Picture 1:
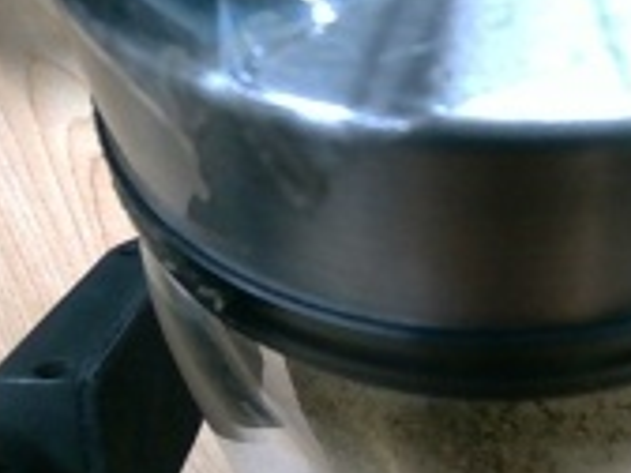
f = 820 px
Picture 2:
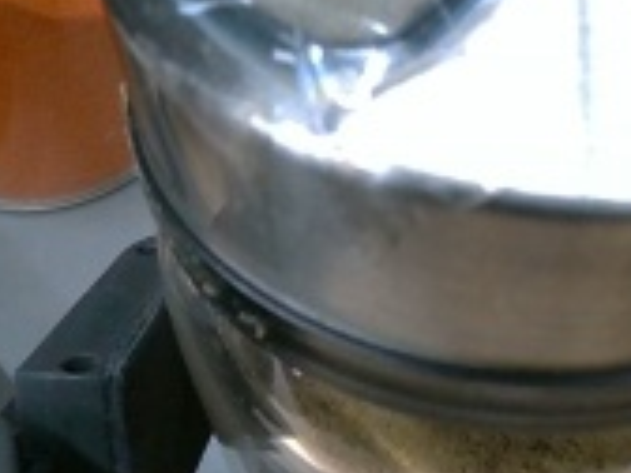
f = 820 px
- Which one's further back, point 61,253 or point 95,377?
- point 61,253
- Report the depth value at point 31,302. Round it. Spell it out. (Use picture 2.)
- eighteen centimetres
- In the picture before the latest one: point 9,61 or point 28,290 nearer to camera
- point 28,290
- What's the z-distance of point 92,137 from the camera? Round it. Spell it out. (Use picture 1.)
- eighteen centimetres
